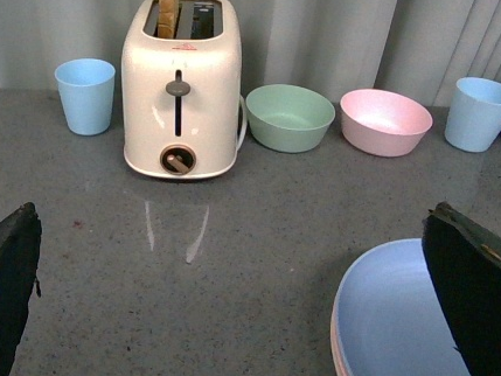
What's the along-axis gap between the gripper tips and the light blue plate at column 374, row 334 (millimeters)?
That'd be 164 millimeters.
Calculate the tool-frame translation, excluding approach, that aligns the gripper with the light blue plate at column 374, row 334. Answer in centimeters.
It's 14.4 centimeters to the right and 27.1 centimeters down in the gripper's frame.
